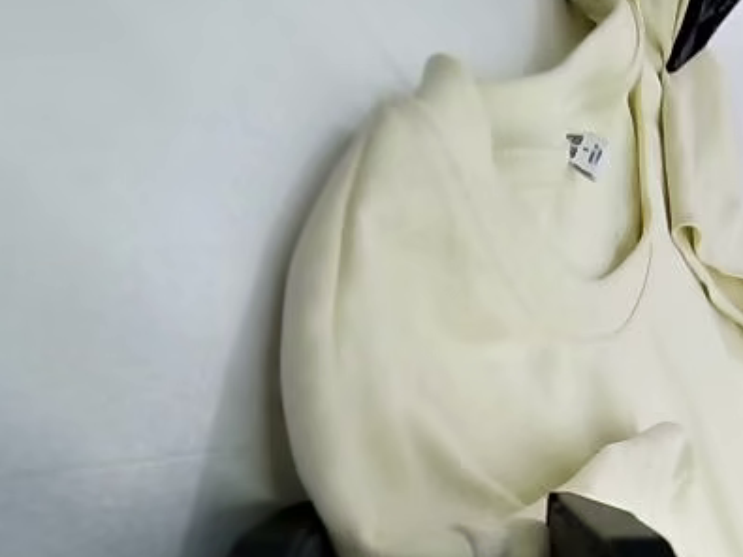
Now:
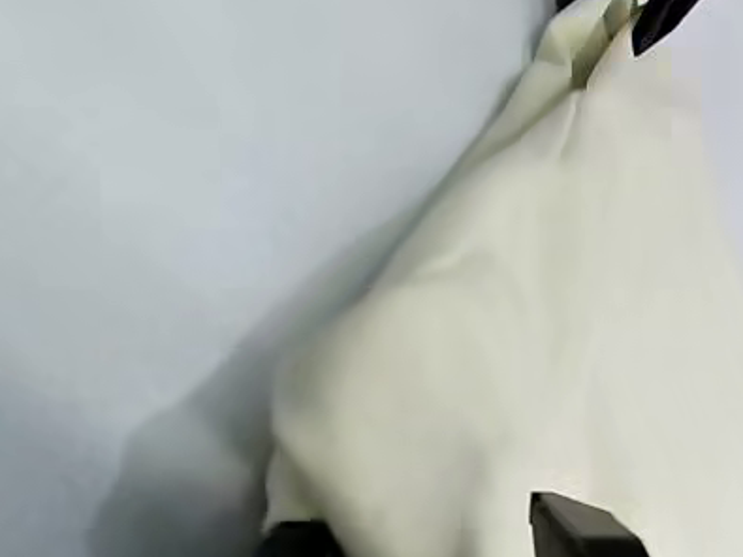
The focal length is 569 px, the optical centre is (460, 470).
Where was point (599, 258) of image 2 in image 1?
[662, 280]
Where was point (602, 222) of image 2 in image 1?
[662, 253]
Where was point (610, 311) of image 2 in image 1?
[670, 318]
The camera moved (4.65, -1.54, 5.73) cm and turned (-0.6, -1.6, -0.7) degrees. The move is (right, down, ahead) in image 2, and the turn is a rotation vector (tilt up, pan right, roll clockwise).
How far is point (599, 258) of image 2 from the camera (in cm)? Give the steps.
Match in image 1: (662, 280)
Lens distortion: small
With the camera's turn undone = (662, 280) rotated by (0.6, 1.6, 0.7) degrees = (683, 274)
Disparity in x = 683 - 599 = 84 px
Pixels from centre = 683 - 460 = 223 px
Depth = (focal length * move right - pixels from centre * move ahead) / disparity = (569 * 4.65 - 223 * 5.73) / 84 = (2645.85 - 1277.79) / 84 = 1368.06 / 84 = 16.3 cm
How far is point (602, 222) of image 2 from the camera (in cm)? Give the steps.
Match in image 1: (662, 253)
Lens distortion: small
With the camera's turn undone = (662, 253) rotated by (0.6, 1.6, 0.7) degrees = (684, 246)
Disparity in x = 684 - 602 = 82 px
Pixels from centre = 684 - 460 = 224 px
Depth = (focal length * move right - pixels from centre * move ahead) / disparity = (569 * 4.65 - 224 * 5.73) / 82 = (2645.85 - 1283.52) / 82 = 1362.33 / 82 = 16.6 cm
